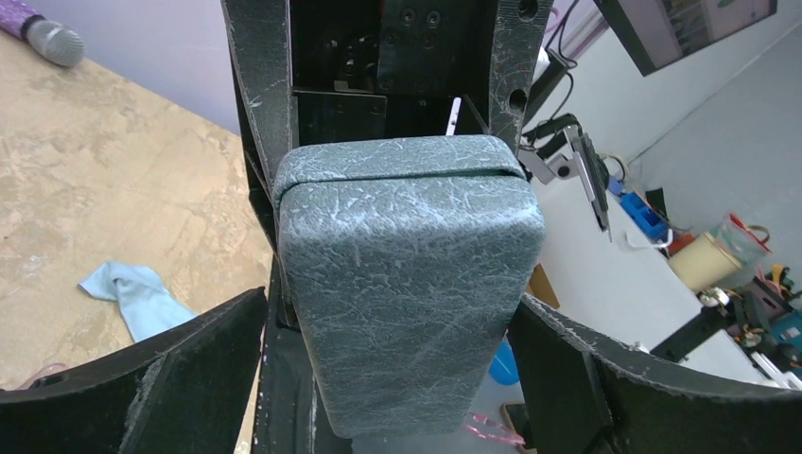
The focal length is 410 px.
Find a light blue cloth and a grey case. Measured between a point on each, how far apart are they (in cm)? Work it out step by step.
Light blue cloth: at (121, 283), depth: about 39.5 cm
Grey case: at (410, 219), depth: about 8.9 cm
Offset in the image plane: about 28.6 cm
Depth offset = 39.5 - 8.9 = 30.6 cm
Straight-line distance = sqrt(offset in the image plane^2 + depth offset^2) = sqrt(28.6^2 + 30.6^2) = 41.9 cm
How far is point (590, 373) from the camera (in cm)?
8.3
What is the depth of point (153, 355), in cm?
8.6
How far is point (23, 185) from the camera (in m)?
0.412
